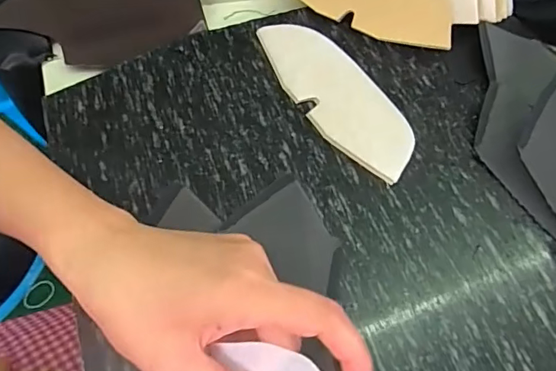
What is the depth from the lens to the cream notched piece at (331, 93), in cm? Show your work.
Edge pixels: (264, 26), (402, 174)
Actual size across the view ≈ 15.6 cm
Size in the image = √((402 - 264)² + (174 - 26)²) = 202 px
Focal length ≈ 480 px
Distance from the camera = focal length × actual size / size in the image = 480 × 15.6 / 202 = 37.1 cm
